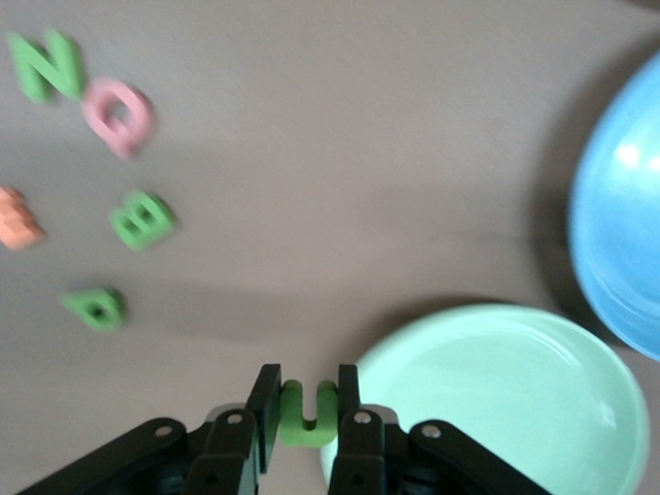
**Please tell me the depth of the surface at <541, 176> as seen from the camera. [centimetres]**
About 23.5 centimetres.

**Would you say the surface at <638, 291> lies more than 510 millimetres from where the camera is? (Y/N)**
N.

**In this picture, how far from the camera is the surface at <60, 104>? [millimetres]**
About 227 millimetres.

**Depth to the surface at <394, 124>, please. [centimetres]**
About 22.8 centimetres.

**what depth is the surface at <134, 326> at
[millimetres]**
About 261 millimetres.

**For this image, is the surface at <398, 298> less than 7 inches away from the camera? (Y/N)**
N.

